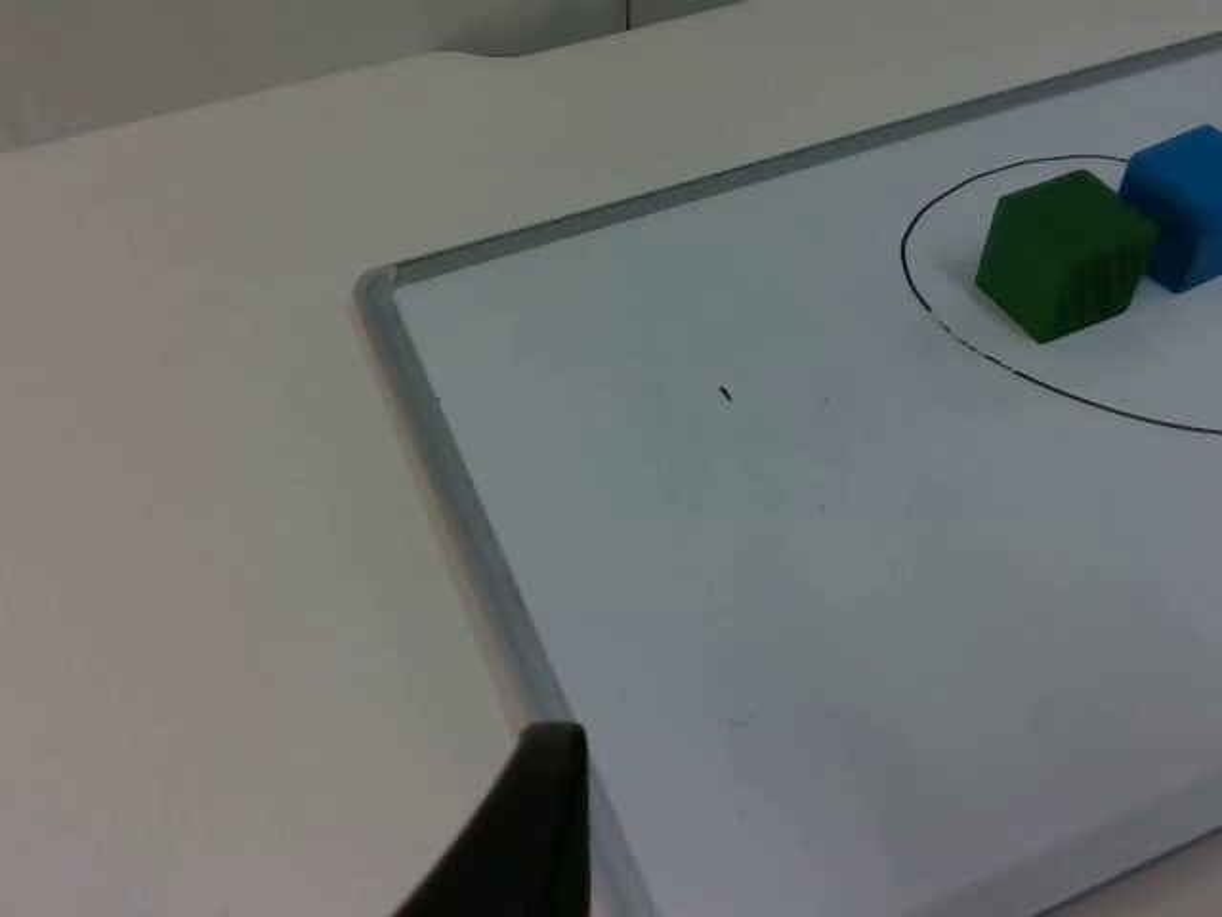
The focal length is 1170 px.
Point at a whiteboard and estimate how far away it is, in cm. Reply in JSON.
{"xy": [854, 558], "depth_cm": 46.4}
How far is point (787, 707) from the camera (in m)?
0.422
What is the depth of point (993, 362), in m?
0.532
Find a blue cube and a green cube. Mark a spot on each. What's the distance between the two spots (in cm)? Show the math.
Blue cube: at (1173, 180), depth ≈ 53.0 cm
Green cube: at (1066, 249), depth ≈ 50.4 cm
Offset in the image plane ≈ 6.8 cm
Depth offset = 53.0 − 50.4 = 2.6 cm
Distance = √(offset in the image plane² + depth offset²) = √(6.8² + 2.6²) = 7.3 cm
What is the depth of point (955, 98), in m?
0.673
